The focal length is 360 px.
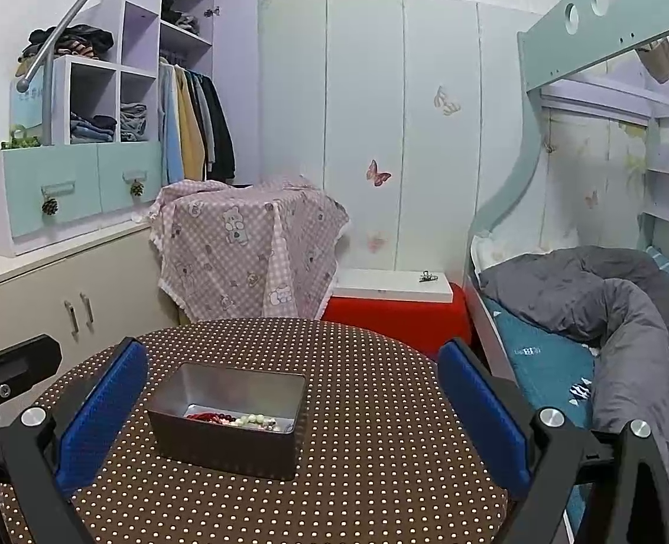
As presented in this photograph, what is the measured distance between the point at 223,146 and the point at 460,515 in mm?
1688

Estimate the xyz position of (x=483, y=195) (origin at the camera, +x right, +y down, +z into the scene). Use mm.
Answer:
(761, -368, 1711)

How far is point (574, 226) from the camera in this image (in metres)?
1.661

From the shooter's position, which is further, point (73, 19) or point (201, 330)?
point (73, 19)

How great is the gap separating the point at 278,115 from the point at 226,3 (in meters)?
0.697

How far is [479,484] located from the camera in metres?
0.295

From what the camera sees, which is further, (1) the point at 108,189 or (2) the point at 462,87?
(2) the point at 462,87

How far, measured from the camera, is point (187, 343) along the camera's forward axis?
1.764 ft

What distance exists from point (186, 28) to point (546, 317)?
194.9 cm

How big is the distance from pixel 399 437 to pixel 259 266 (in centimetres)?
90.1

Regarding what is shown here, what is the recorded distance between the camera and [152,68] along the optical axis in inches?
45.41

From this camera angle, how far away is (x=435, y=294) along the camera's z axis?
62.22 inches

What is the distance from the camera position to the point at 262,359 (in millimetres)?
516

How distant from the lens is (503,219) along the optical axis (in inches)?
67.52

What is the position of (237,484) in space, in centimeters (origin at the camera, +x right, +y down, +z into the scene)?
(-8.5, 20.4, 29.6)

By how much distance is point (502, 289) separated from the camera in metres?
1.385

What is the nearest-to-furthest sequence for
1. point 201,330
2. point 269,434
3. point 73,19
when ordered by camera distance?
point 269,434 < point 201,330 < point 73,19

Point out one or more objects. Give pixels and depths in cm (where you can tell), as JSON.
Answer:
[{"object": "white wardrobe", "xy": [382, 120], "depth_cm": 167.3}, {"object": "red chest", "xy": [399, 319], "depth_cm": 158.4}, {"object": "tin", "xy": [228, 449], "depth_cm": 29.3}, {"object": "beads", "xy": [228, 419]}, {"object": "bunk bed", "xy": [637, 19]}, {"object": "pink checked cloth", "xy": [252, 251], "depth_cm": 118.3}]
